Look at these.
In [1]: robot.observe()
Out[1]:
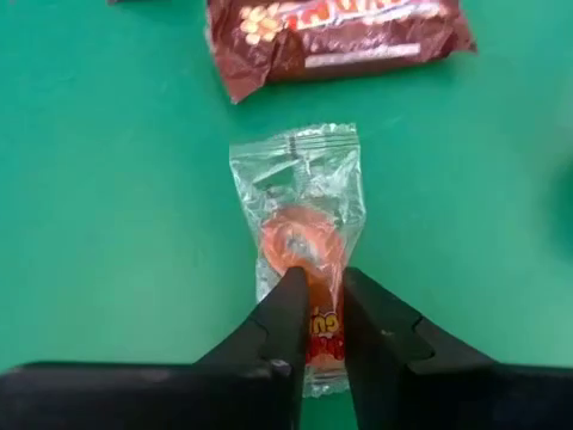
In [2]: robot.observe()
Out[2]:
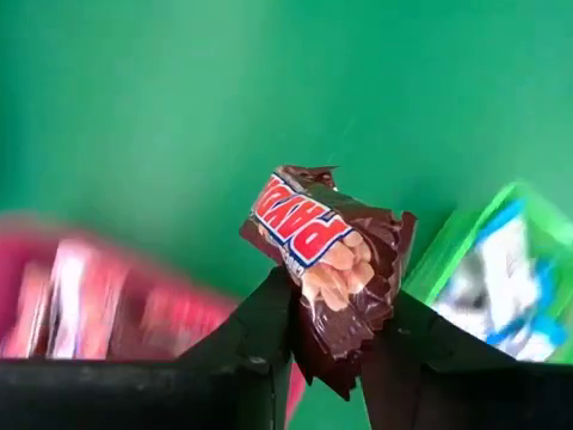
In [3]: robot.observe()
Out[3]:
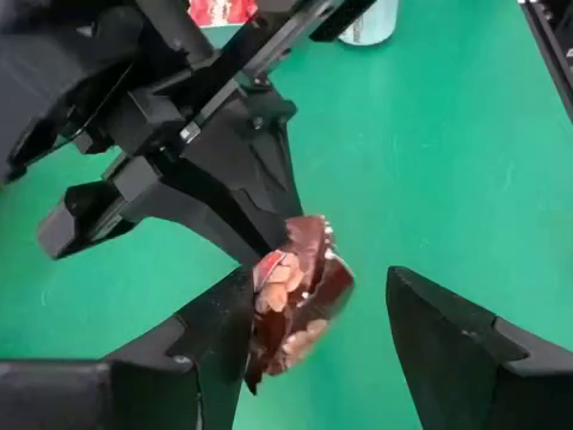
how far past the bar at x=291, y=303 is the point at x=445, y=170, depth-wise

around 235 mm

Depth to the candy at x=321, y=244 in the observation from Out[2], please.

around 82 mm

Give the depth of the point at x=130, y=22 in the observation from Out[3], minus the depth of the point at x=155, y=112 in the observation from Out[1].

-20 mm

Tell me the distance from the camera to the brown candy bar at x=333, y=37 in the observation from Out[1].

around 133 mm

